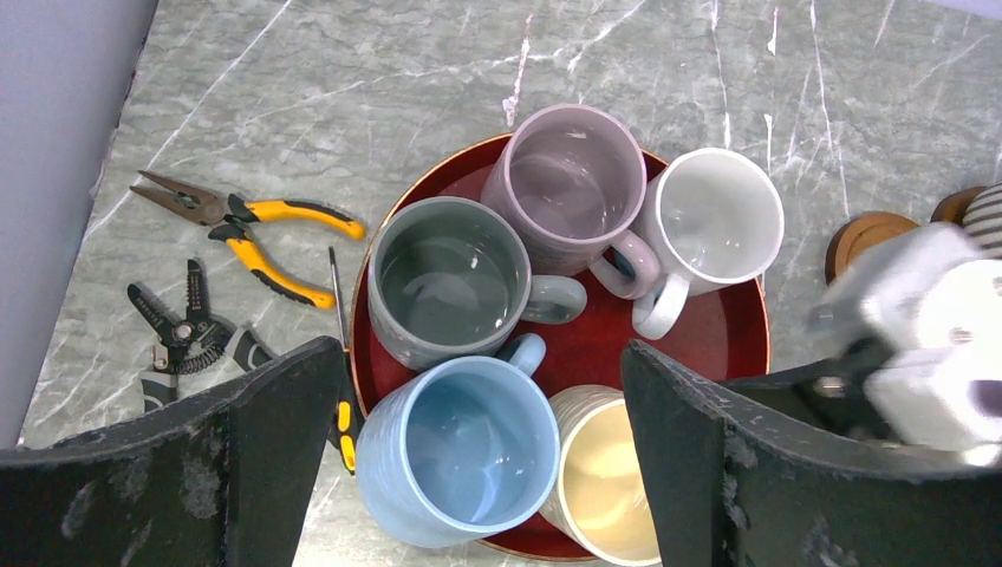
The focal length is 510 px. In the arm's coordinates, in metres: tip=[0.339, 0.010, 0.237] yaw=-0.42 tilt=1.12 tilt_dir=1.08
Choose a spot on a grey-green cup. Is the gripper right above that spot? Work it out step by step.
Grey-green cup: at (454, 284)
Going straight down, the gripper lands at: (450, 372)
Error right in the image ≈ 0.006 m
Error up in the image ≈ 0.067 m
Image right, in the arm's axes = (cos(yaw), sin(yaw)) = (cos(-0.42), sin(-0.42)) = (0.913, -0.408)
Image up, in the arm's axes = (-sin(yaw), cos(yaw)) = (0.408, 0.913)
Move = error right * image right + error up * image up = 0.006 * (0.913, -0.408) + 0.067 * (0.408, 0.913) = (0.033, 0.059) m
New position = tip + move = (0.339, 0.010) + (0.033, 0.059) = (0.372, 0.069) m
Length of the move = sqrt(0.033^2 + 0.059^2) = 0.068 m
Lined up (within 0.02 m)? 0.068 >= 0.02, so no
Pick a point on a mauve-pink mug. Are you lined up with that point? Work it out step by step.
Mauve-pink mug: at (565, 188)
Going straight down, the gripper lands at: (450, 372)
Error right in the image ≈ 0.088 m
Error up in the image ≈ 0.146 m
Image right, in the arm's axes = (cos(yaw), sin(yaw)) = (cos(-0.42), sin(-0.42)) = (0.913, -0.408)
Image up, in the arm's axes = (-sin(yaw), cos(yaw)) = (0.408, 0.913)
Move = error right * image right + error up * image up = 0.088 * (0.913, -0.408) + 0.146 * (0.408, 0.913) = (0.140, 0.097) m
New position = tip + move = (0.339, 0.010) + (0.140, 0.097) = (0.479, 0.107) m
Length of the move = sqrt(0.140^2 + 0.097^2) = 0.170 m
Lined up (within 0.02 m)? 0.170 >= 0.02, so no
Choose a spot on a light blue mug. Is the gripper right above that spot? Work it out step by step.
Light blue mug: at (457, 455)
Going straight down, the gripper lands at: (450, 372)
Error right in the image ≈ 0.012 m
Error up in the image ≈ -0.049 m
Image right, in the arm's axes = (cos(yaw), sin(yaw)) = (cos(-0.42), sin(-0.42)) = (0.913, -0.408)
Image up, in the arm's axes = (-sin(yaw), cos(yaw)) = (0.408, 0.913)
Move = error right * image right + error up * image up = 0.012 * (0.913, -0.408) + (-0.049) * (0.408, 0.913) = (-0.009, -0.050) m
New position = tip + move = (0.339, 0.010) + (-0.009, -0.050) = (0.330, -0.040) m
Length of the move = sqrt((-0.009)^2 + (-0.050)^2) = 0.051 m
Lined up (within 0.02 m)? 0.051 >= 0.02, so no
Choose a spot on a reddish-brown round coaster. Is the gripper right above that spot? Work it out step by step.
Reddish-brown round coaster: at (874, 227)
Going straight down, the gripper lands at: (450, 372)
Error right in the image ≈ 0.359 m
Error up in the image ≈ 0.133 m
Image right, in the arm's axes = (cos(yaw), sin(yaw)) = (cos(-0.42), sin(-0.42)) = (0.913, -0.408)
Image up, in the arm's axes = (-sin(yaw), cos(yaw)) = (0.408, 0.913)
Move = error right * image right + error up * image up = 0.359 * (0.913, -0.408) + 0.133 * (0.408, 0.913) = (0.382, -0.025) m
New position = tip + move = (0.339, 0.010) + (0.382, -0.025) = (0.721, -0.015) m
Length of the move = sqrt(0.382^2 + (-0.025)^2) = 0.383 m
Lined up (within 0.02 m)? 0.383 >= 0.02, so no
